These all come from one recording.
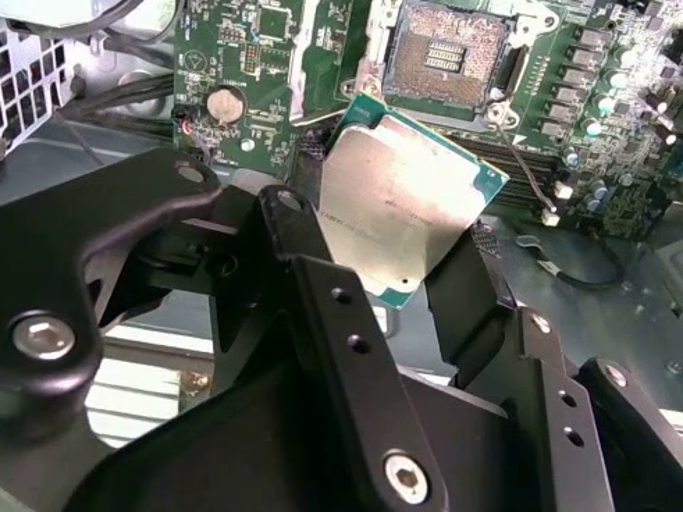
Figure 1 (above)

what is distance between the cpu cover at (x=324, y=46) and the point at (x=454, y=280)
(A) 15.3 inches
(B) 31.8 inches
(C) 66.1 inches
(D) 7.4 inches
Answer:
D
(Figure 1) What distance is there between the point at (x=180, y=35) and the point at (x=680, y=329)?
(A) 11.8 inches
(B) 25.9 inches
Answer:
A
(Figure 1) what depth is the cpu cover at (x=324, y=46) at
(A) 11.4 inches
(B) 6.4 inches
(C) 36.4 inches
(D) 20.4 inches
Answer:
A
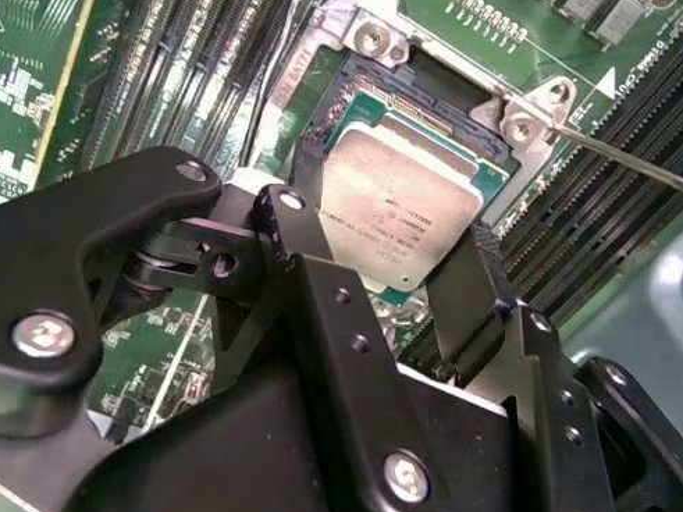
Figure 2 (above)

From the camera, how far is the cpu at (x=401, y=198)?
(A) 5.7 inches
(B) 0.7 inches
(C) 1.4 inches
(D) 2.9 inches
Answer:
A
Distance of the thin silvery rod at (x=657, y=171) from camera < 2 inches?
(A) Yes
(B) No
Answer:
B
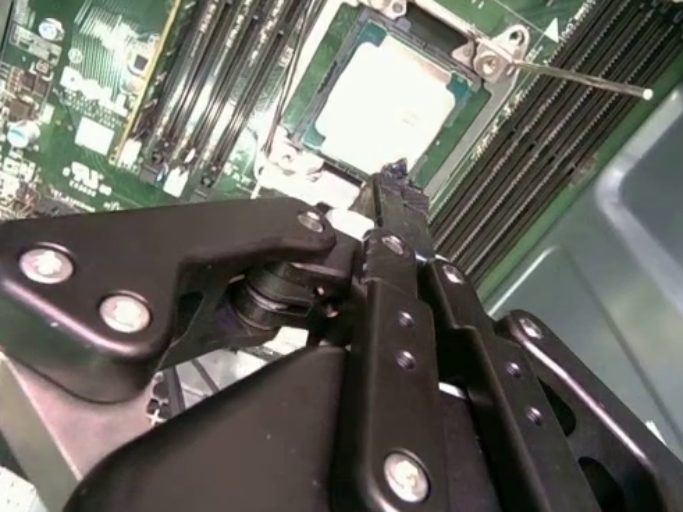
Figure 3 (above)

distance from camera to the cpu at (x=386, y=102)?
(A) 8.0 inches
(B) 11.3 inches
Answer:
A
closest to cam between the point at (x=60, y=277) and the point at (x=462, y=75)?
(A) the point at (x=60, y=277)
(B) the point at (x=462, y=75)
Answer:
A
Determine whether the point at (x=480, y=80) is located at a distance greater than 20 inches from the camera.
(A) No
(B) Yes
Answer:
A
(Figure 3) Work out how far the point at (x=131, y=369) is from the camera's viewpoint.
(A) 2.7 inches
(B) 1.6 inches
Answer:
A
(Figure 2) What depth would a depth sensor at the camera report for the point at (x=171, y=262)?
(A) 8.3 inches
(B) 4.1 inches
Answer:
B
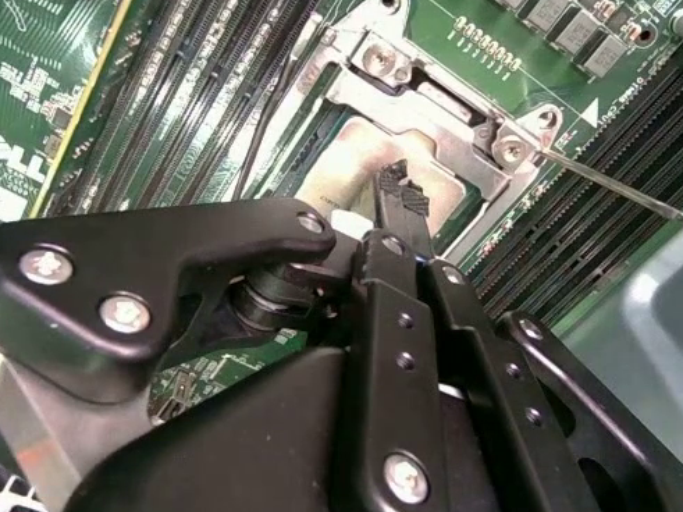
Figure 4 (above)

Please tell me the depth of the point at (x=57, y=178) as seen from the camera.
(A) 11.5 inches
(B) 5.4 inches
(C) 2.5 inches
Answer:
B
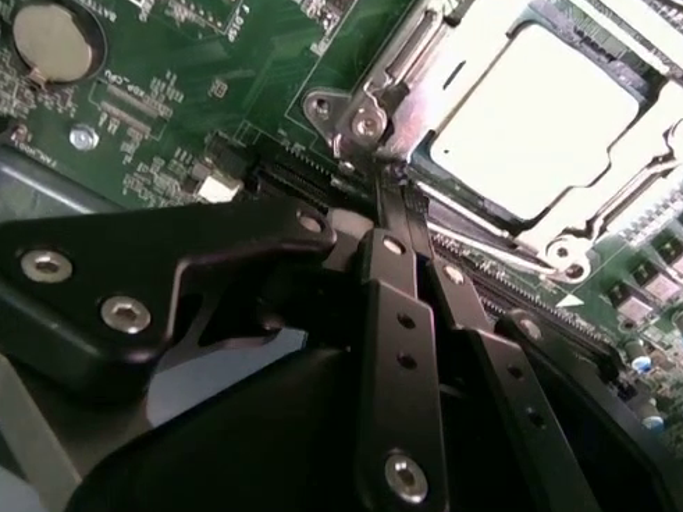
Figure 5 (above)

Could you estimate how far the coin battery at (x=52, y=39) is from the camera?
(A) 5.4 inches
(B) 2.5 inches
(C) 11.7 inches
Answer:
A
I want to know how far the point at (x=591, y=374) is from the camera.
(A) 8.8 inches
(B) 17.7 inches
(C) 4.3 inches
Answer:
C
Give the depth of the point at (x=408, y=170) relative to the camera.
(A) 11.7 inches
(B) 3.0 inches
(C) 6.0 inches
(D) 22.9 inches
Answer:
C
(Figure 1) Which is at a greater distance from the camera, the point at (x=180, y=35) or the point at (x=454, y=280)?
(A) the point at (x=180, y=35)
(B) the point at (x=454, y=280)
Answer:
A
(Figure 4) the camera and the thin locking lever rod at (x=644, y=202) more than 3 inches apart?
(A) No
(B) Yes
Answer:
B
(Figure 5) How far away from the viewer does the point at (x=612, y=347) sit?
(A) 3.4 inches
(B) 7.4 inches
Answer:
B
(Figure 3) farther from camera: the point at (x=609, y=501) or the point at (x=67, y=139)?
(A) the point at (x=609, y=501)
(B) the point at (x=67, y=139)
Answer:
B
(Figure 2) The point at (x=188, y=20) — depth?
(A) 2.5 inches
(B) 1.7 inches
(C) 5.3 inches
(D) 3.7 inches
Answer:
C
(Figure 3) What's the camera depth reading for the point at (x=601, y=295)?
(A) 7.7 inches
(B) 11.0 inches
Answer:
A
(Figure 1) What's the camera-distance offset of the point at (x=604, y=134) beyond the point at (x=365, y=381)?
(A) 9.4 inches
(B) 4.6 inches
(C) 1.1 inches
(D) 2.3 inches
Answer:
A
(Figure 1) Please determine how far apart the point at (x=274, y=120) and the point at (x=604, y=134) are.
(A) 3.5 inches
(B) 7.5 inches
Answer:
B
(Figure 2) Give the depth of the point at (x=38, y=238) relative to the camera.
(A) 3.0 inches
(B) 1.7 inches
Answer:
A
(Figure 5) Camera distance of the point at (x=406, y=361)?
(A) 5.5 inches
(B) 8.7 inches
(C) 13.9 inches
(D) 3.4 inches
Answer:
D
